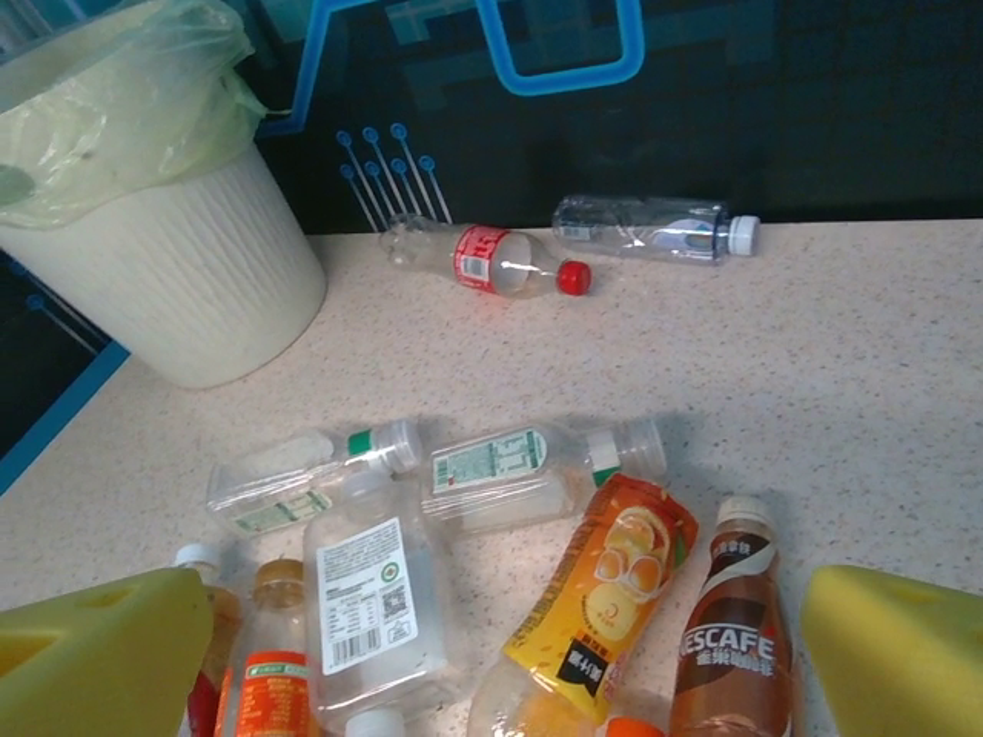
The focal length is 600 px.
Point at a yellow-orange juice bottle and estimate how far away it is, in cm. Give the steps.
Pixel: (555, 679)
Edge pixels: (540, 597), (630, 651)
Size in pixels = sqrt((630 - 540)**2 + (651 - 597)**2) = 105 px
Real size ~ 5.3 cm
Distance = focal length * real size / size in pixels = 600 * 5.3 / 105 = 30.3 cm
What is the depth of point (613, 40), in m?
0.484
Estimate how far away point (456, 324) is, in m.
0.585
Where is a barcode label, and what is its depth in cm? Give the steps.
Pixel: (363, 644)
Edge pixels: (333, 655), (380, 639)
Size in pixels = sqrt((380 - 333)**2 + (655 - 639)**2) = 50 px
Real size ~ 2.9 cm
Distance = focal length * real size / size in pixels = 600 * 2.9 / 50 = 34.8 cm
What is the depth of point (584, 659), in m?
0.299
